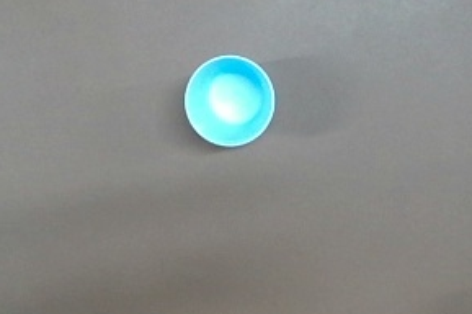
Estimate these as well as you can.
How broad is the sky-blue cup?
~8.3cm.
